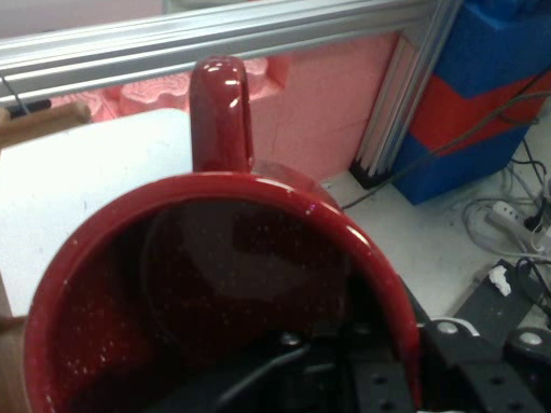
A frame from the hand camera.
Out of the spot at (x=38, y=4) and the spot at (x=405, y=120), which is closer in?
The nearer one is the spot at (x=38, y=4).
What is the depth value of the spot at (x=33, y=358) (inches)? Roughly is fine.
Roughly 6 inches.
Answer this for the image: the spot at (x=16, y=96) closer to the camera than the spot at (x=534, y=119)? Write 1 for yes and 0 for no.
1
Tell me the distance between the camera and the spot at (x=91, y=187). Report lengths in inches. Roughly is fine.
Around 24 inches.
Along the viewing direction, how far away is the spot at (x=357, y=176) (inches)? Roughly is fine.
Somewhere near 61 inches.
